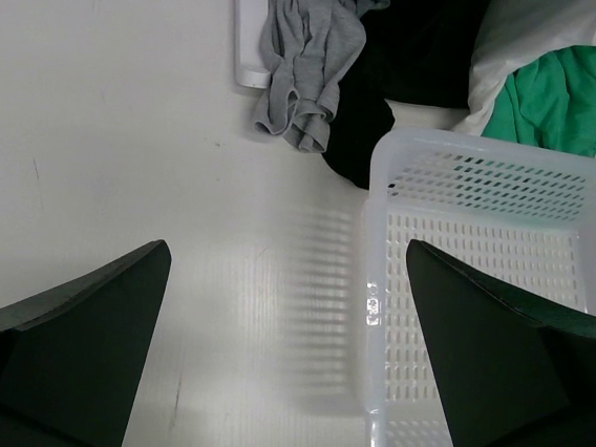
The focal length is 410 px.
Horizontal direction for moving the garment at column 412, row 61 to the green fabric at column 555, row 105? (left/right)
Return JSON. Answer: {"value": "right"}
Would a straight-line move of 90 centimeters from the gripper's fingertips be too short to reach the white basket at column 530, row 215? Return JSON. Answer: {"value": false}
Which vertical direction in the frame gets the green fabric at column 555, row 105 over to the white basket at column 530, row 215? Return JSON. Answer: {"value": "down"}
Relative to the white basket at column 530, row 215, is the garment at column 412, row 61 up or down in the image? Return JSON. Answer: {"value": "up"}
